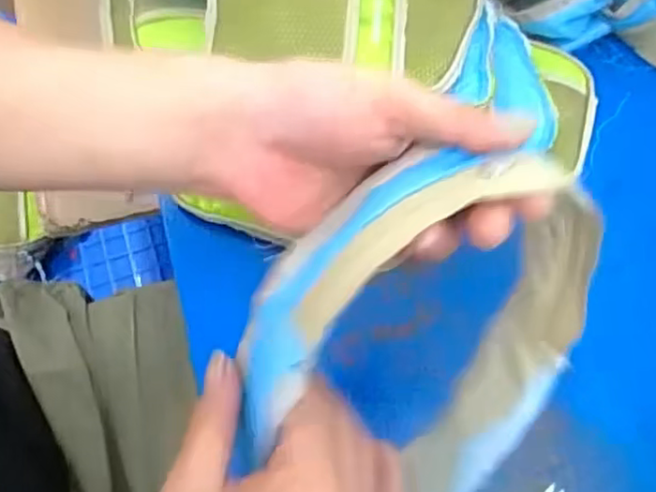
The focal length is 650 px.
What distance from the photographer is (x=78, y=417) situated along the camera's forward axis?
0.455 m

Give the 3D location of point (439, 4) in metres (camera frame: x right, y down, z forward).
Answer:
(0.085, -0.183, 0.489)

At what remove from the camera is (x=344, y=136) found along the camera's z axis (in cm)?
26.2

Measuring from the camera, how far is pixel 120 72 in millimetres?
285

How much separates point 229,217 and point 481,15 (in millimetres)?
242

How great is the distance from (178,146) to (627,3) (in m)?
0.424

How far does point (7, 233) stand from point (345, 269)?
2.089 ft

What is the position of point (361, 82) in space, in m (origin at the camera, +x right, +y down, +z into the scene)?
(0.013, -0.065, 0.259)

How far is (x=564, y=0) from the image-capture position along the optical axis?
1.704ft

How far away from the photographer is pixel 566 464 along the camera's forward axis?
0.415 m

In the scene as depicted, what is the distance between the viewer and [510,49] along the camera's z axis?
0.497 m

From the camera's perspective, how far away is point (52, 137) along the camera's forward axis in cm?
29.8

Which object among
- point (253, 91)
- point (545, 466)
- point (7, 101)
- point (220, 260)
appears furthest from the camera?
point (220, 260)

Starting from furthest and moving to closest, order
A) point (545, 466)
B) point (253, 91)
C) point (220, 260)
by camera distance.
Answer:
point (220, 260), point (545, 466), point (253, 91)

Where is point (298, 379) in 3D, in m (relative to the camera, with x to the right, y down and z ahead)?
(-0.012, 0.054, 0.262)

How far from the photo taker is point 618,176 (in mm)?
512

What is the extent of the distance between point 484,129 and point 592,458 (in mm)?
267

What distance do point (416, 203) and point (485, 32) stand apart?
28.3 centimetres

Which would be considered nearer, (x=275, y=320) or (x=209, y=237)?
(x=275, y=320)

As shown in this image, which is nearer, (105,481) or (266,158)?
(266,158)

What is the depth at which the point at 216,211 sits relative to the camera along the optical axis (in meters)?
0.478

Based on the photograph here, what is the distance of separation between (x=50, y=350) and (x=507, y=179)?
1.221ft

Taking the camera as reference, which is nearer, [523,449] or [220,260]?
[523,449]
